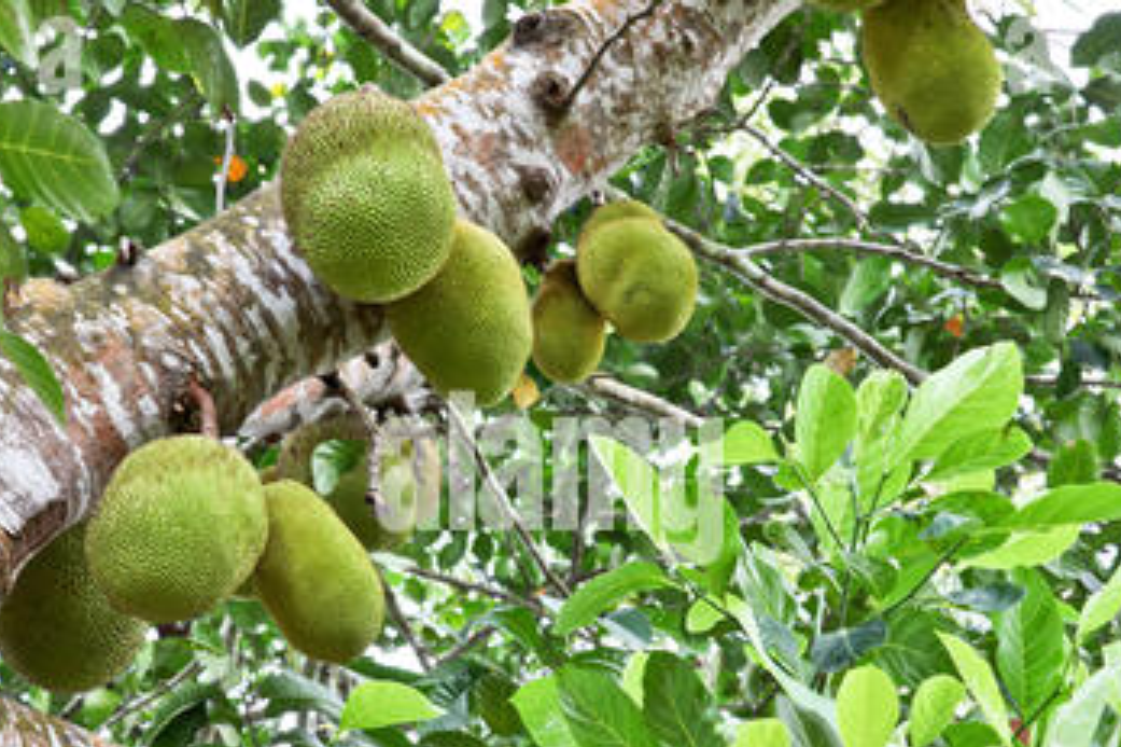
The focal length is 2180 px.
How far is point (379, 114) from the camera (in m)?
2.81
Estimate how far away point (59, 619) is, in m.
2.79
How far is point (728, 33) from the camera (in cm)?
311.2
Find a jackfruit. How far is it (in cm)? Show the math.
Position in the image: (369, 195)
Edges: (344, 95), (392, 299)
Size in pixels = √((392 - 344)² + (299 - 95)²) = 210 px
Physical size ≈ 26.3 cm
Distance = focal length × physical size / size in pixels = 2180 × 26.3 / 210 = 273.0 cm
